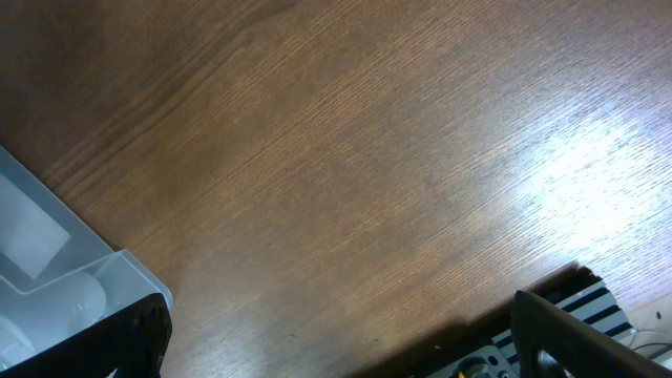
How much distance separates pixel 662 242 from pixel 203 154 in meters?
0.396

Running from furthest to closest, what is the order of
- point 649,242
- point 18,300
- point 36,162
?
point 36,162, point 649,242, point 18,300

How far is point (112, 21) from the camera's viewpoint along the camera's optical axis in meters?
0.274

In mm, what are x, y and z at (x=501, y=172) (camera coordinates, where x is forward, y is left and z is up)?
(279, -138, 13)

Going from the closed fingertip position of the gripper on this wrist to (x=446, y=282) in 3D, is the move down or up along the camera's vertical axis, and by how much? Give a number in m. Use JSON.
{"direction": "down", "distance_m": 0.051}

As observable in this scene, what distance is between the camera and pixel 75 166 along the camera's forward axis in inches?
12.14

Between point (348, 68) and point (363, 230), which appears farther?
point (363, 230)

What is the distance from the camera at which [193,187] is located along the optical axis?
11.98 inches

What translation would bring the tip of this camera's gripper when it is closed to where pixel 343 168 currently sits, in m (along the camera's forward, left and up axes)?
(0.194, -0.009, 0.051)

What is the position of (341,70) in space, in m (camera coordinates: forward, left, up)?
(0.269, -0.007, 0.093)

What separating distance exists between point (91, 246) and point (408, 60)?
333 millimetres

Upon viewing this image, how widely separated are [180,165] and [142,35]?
109mm

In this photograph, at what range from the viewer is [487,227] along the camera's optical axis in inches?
11.49

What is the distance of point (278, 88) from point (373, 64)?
0.255 ft

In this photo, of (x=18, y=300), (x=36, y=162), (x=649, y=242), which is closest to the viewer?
(x=18, y=300)

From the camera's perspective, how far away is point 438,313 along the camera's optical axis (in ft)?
1.040

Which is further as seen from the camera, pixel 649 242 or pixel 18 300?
pixel 649 242

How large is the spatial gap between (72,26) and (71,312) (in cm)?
23.6

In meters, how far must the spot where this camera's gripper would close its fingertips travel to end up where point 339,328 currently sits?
0.255

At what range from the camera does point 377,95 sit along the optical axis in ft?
0.890

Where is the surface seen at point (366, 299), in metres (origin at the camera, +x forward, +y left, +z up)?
(0.319, -0.032, -0.104)

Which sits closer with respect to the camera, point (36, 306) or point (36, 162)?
point (36, 306)

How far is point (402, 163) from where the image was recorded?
28.4cm

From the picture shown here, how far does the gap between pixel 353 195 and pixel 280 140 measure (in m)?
0.078

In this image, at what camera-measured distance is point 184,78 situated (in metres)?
0.280

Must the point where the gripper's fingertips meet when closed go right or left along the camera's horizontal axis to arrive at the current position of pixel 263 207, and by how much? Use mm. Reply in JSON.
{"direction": "left", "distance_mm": 62}

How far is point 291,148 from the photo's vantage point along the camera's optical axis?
28.8cm
